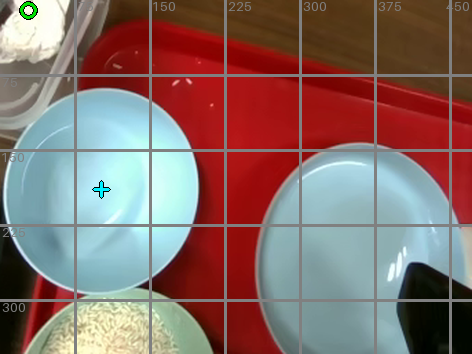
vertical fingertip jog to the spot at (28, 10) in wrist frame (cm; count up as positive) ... 1.3
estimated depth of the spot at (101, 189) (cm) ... 30.9
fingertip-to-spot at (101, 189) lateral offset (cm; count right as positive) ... -5.9
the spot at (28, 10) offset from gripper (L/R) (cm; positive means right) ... -10.4
